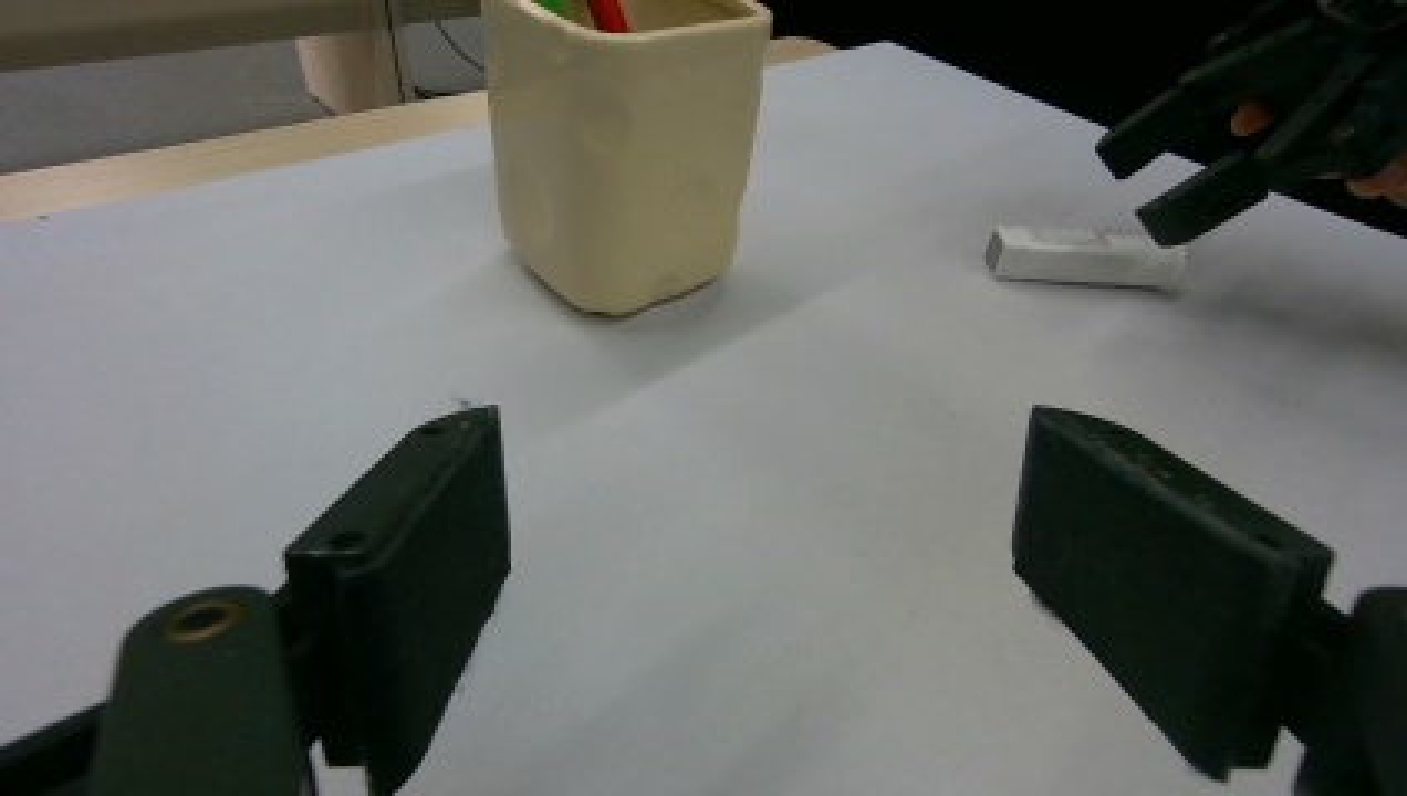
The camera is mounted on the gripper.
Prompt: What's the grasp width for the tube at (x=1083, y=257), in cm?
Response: ~2.6cm

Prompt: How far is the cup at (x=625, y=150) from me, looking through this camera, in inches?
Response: ~9.3in

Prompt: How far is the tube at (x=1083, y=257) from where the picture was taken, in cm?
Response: ~34.1cm

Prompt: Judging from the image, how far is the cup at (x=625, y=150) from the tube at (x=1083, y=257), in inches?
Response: ~9.1in

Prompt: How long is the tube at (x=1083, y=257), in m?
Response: ~0.092m

